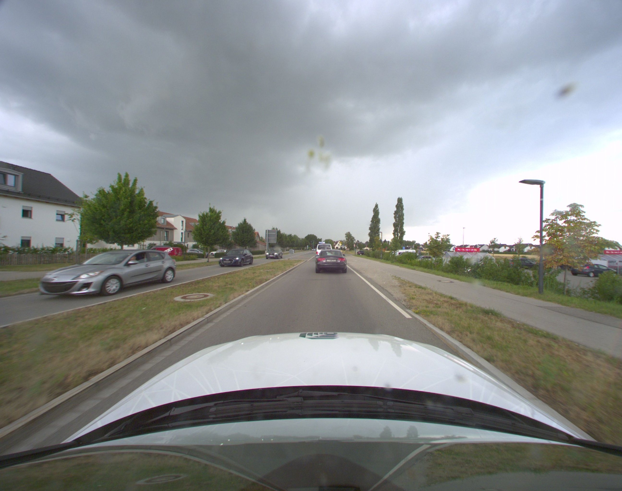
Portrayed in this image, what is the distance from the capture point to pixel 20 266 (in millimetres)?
17756

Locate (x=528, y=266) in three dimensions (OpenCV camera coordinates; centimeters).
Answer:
(1372, 141, 1501)

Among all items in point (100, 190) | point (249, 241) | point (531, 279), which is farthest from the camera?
point (249, 241)

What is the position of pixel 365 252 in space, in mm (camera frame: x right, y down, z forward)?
(12031, 1858, 55573)

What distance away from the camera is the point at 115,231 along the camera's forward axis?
15.4 metres

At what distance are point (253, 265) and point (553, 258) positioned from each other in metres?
19.6

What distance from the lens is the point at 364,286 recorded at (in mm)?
8902

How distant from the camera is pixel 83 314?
4.93 m

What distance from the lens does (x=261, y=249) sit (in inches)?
3036

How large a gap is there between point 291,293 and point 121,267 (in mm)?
5892

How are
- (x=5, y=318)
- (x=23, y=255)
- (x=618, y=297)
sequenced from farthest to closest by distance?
(x=23, y=255) > (x=618, y=297) > (x=5, y=318)

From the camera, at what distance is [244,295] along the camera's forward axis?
269 inches

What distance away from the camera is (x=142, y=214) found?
16.5m

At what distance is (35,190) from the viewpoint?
23.6m

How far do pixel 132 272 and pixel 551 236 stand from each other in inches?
811

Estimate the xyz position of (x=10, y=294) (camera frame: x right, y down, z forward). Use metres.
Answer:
(-9.90, 1.60, 7.56)

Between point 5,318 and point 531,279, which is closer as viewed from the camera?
point 5,318

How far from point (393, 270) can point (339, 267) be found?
22.6 feet

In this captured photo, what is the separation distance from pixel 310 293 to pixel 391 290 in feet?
9.73

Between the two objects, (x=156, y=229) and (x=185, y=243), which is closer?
(x=156, y=229)

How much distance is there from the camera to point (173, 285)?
877cm

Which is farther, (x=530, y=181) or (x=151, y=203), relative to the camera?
(x=151, y=203)

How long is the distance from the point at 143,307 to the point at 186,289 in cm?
319
